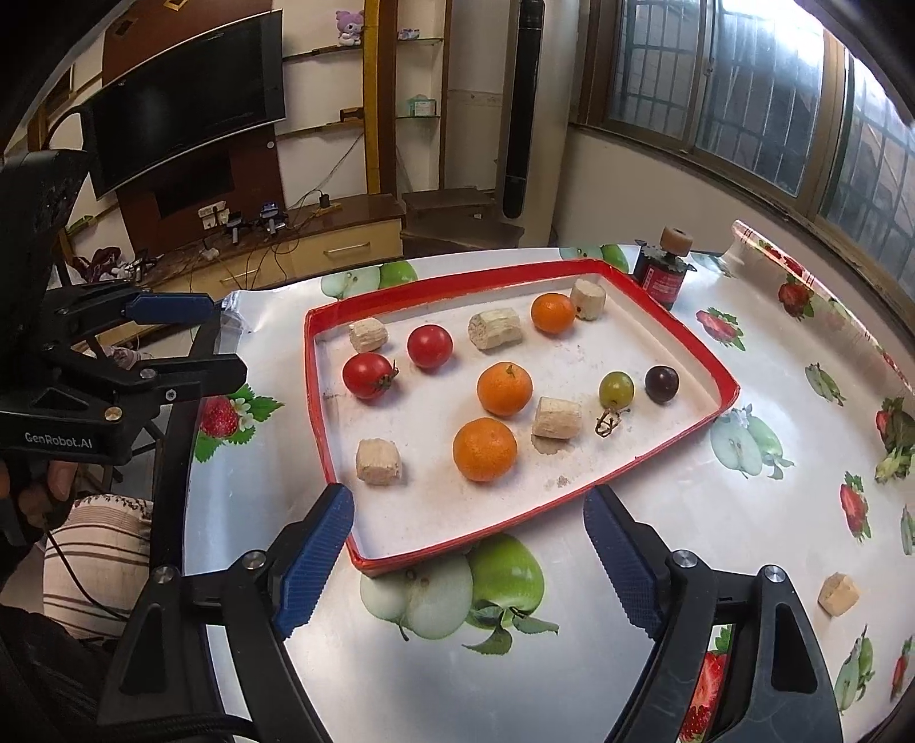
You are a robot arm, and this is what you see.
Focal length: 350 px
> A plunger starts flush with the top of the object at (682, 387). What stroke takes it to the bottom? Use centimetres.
2.8
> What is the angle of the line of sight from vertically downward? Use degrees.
44
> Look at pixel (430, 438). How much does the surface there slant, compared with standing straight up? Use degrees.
88
